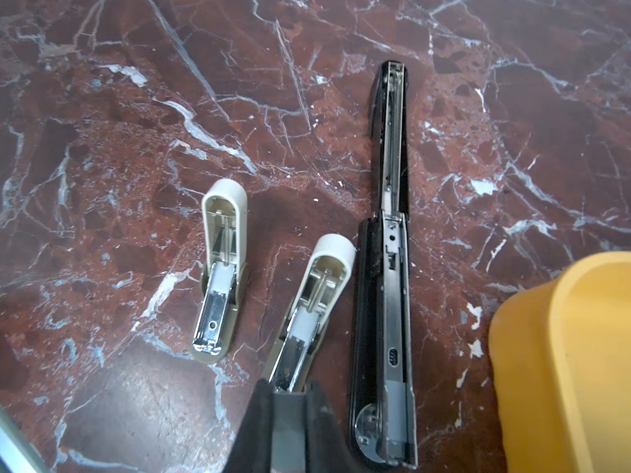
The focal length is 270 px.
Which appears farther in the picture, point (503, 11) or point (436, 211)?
point (503, 11)

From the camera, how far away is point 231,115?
9.70 inches

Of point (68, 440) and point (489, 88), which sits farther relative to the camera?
point (489, 88)

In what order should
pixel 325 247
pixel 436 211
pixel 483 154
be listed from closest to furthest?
1. pixel 325 247
2. pixel 436 211
3. pixel 483 154

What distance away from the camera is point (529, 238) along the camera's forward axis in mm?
236

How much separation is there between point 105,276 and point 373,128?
24.2 cm

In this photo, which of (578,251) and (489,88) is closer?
(578,251)

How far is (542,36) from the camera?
1.048 feet

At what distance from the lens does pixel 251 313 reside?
0.19m

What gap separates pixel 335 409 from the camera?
180mm

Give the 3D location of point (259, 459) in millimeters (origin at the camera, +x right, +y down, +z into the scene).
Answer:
(-13, 47, 61)

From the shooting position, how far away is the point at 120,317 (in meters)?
0.18

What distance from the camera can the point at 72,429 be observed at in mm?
155

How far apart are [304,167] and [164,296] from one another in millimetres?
148

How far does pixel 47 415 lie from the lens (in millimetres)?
156

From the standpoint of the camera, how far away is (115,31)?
267mm

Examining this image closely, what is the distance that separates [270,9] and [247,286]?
11.35 inches

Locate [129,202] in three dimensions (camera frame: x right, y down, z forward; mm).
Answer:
(-154, -26, 208)

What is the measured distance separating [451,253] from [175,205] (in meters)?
0.22

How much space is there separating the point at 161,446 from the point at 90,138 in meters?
0.24

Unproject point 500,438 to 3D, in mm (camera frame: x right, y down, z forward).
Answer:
(114, 119, 186)

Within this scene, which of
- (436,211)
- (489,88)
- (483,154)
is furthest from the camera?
(489,88)

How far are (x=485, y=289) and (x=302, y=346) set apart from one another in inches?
5.66
